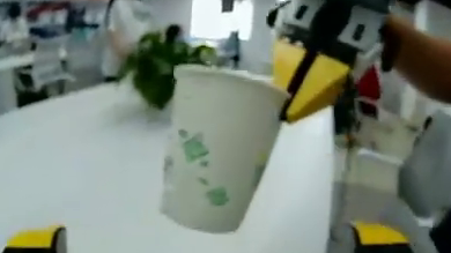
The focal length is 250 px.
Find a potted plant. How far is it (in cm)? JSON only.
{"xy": [165, 64], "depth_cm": 73.6}
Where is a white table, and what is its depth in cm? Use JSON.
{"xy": [22, 186], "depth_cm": 44.8}
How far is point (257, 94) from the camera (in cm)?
11.4
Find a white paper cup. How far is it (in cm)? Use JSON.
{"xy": [217, 148], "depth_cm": 11.7}
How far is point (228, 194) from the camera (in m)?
0.12
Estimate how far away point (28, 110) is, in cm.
88.7
